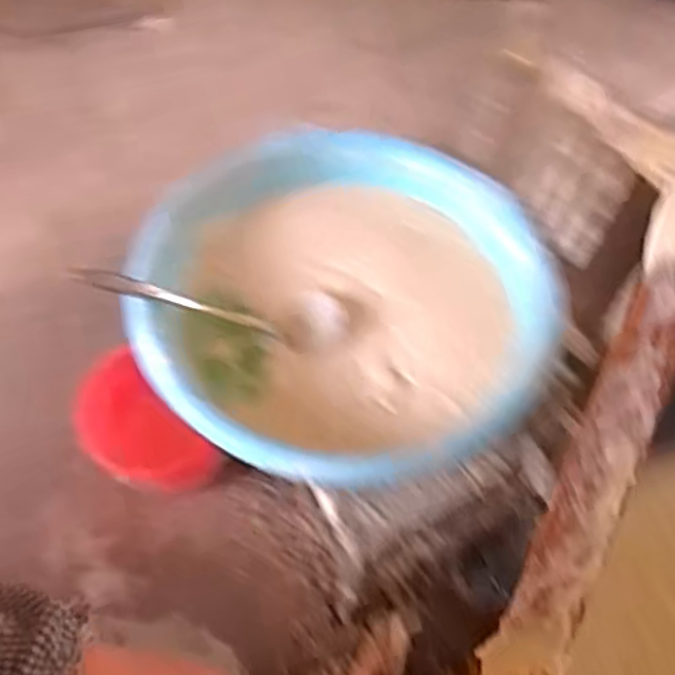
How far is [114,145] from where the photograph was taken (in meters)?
2.074

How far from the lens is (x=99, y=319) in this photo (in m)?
1.655

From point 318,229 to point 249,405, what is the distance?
0.901 feet

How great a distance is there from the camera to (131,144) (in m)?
2.081

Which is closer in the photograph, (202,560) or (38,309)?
(202,560)

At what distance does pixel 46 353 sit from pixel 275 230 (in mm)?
822

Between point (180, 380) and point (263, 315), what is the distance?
22.1 centimetres

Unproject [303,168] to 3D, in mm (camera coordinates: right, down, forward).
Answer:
(-48, -243, 1070)

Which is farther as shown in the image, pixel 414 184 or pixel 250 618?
pixel 250 618

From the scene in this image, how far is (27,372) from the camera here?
1614mm

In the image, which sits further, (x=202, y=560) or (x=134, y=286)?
(x=202, y=560)

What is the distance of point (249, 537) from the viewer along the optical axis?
1.439 m

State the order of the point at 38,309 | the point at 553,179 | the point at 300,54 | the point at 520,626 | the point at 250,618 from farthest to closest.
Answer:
the point at 300,54
the point at 38,309
the point at 250,618
the point at 553,179
the point at 520,626

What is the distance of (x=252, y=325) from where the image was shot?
3.204ft

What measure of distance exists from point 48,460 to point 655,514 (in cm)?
127.0

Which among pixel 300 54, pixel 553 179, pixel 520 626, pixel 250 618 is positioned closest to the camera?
pixel 520 626

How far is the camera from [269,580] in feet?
4.598

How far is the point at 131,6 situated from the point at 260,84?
667 millimetres

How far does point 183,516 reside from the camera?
1447 mm

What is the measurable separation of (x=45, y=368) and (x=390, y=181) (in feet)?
3.046

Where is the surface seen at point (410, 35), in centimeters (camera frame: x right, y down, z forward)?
(20.4, -84.3, 206.8)

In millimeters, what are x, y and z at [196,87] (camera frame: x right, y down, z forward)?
(-397, -709, 2102)

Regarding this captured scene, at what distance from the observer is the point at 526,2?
2525 mm
